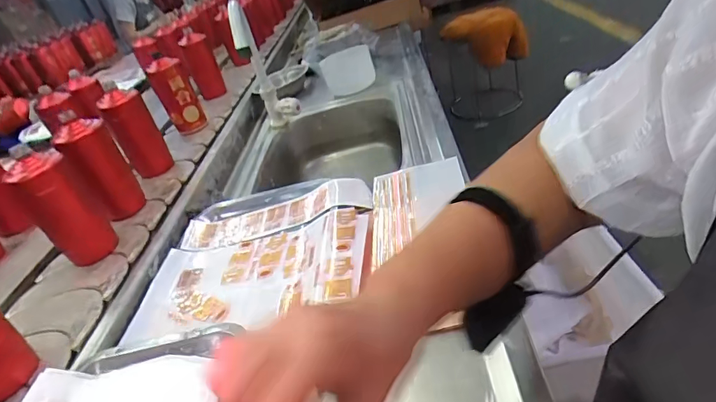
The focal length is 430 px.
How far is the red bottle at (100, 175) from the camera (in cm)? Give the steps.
Opposite edges: (63, 123), (136, 213)
Actual size ≈ 20.0 cm
Size in pixels = √((136 - 63)² + (213 - 123)²) = 116 px
Depth = focal length · actual size / size in pixels = 430 · 20.0 / 116 = 74.1 cm
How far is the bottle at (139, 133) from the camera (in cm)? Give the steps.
Opposite edges: (112, 88), (159, 175)
Actual size ≈ 19.9 cm
Size in pixels = √((159 - 112)² + (175 - 88)²) = 99 px
Depth = focal length · actual size / size in pixels = 430 · 19.9 / 99 = 86.4 cm
